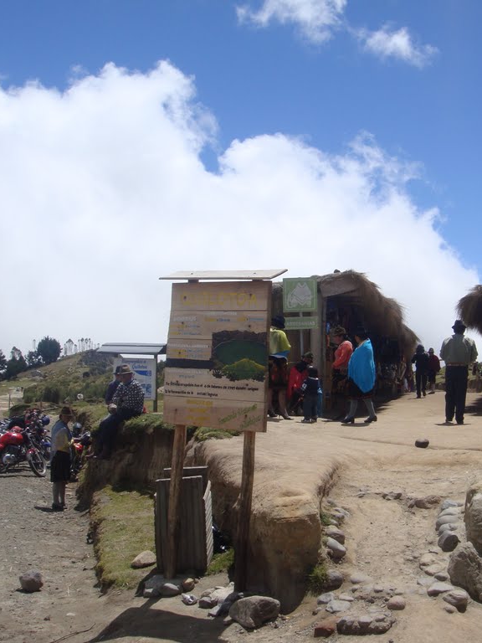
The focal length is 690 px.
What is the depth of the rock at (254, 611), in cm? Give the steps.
Edge pixels: (231, 619), (280, 603)
True span ≈ 36.5 cm
Span in pixels = √((280 − 231)² + (619 − 603)²) = 52 px
Depth = focal length × true span ÷ span in pixels = 690 × 36.5 ÷ 52 = 484.3 cm
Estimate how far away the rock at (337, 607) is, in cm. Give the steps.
Edge pixels: (325, 607), (350, 604)
True span ≈ 18.2 cm
Span in pixels = √((350 − 325)² + (607 − 604)²) = 25 px
Depth = focal length × true span ÷ span in pixels = 690 × 18.2 ÷ 25 = 502.3 cm
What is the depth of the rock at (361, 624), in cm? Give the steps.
Edge pixels: (336, 626), (394, 622)
True span ≈ 37.6 cm
Span in pixels = √((394 − 336)² + (626 − 622)²) = 58 px
Depth = focal length × true span ÷ span in pixels = 690 × 37.6 ÷ 58 = 447.3 cm
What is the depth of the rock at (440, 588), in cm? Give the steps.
Edge pixels: (427, 594), (449, 583)
True span ≈ 17.6 cm
Span in pixels = √((449 − 427)² + (594 − 583)²) = 25 px
Depth = focal length × true span ÷ span in pixels = 690 × 17.6 ÷ 25 = 485.8 cm
